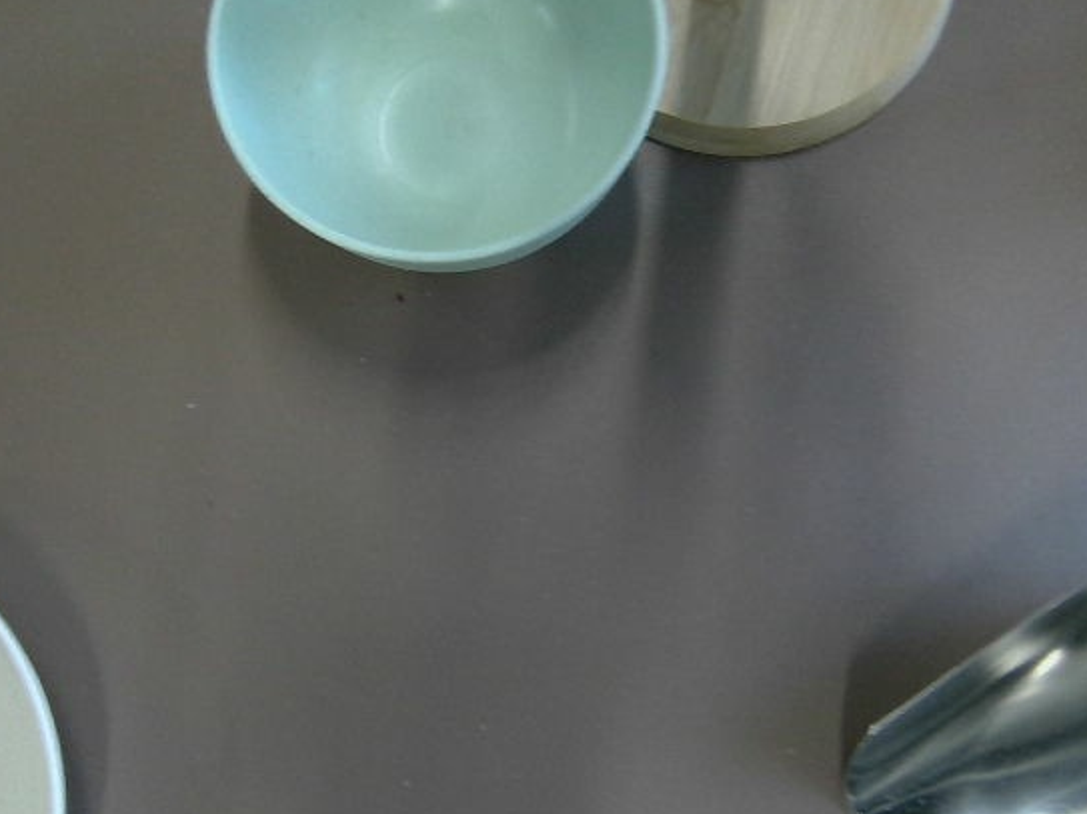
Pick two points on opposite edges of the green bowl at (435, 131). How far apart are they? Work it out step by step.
True size ≈ 12.1 cm
Edges: (225, 131), (645, 131)
Size in pixels = 645 - 225 = 420 px
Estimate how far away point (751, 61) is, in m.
0.313
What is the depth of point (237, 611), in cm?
30.7
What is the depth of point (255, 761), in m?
0.301
